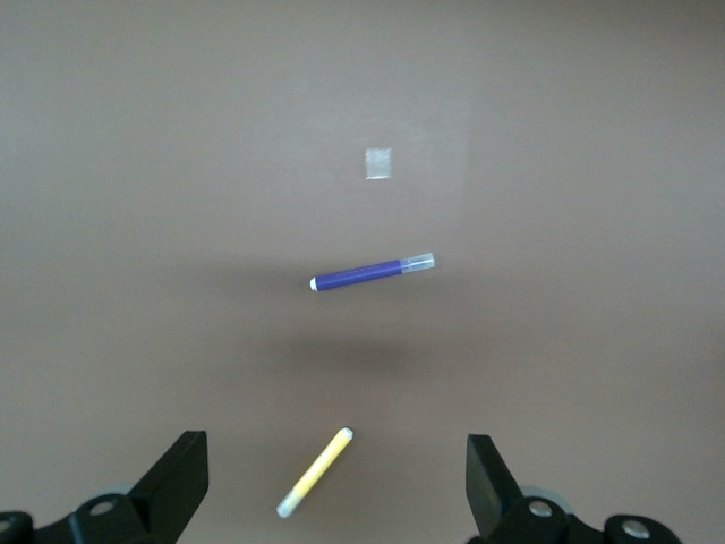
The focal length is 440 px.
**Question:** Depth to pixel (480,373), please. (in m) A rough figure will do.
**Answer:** The camera is 0.49 m from pixel (480,373).

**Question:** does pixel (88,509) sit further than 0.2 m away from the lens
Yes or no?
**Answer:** No

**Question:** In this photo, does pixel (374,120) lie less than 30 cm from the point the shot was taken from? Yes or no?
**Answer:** No

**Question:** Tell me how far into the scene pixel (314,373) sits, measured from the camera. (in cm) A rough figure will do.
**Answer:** It's roughly 49 cm from the lens.

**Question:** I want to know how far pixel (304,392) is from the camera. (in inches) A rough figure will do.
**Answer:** I'd estimate 20 in.

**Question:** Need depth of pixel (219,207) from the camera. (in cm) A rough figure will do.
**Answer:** That's 46 cm.

